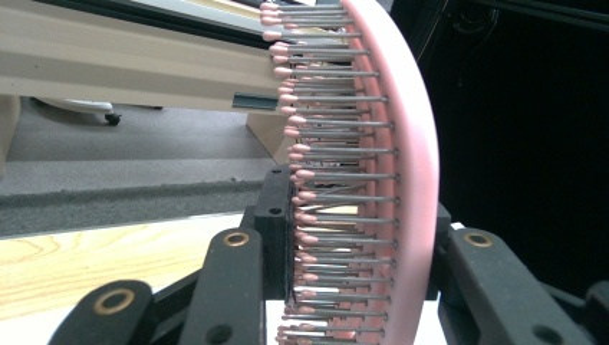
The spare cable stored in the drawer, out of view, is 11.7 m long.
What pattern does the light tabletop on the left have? Wood grain
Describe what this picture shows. A pink hairbrush with gray, pink-tipped bristles is held upright between the black jaws of a gripper, with a light wooden surface and a gray floor behind it.
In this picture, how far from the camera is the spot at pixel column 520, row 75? Roughly 1049 mm
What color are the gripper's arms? The gripper's arms are black.
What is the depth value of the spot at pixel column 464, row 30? Roughly 1188 mm
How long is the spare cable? The spare cable is 11.7 m long.
